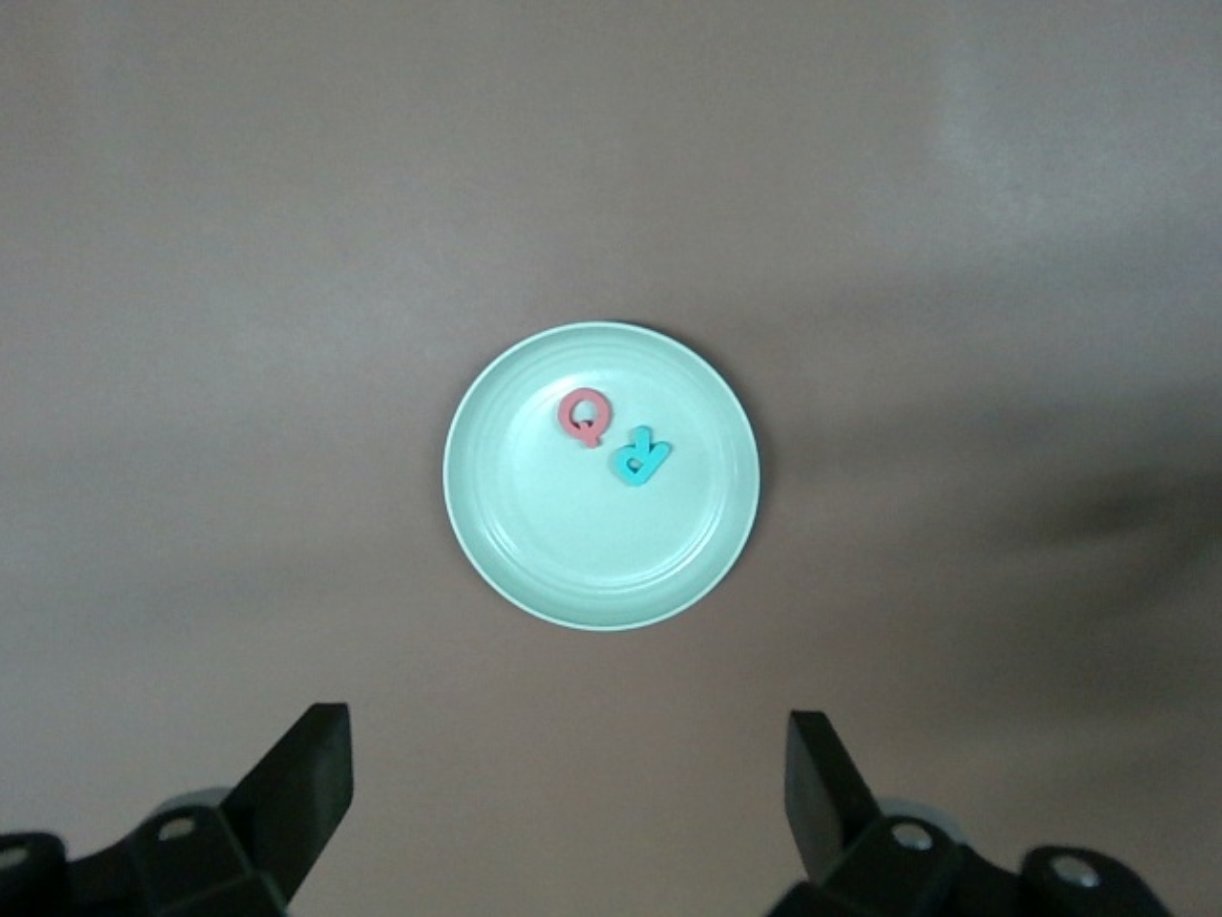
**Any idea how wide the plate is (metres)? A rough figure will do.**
The plate has a width of 0.20 m.

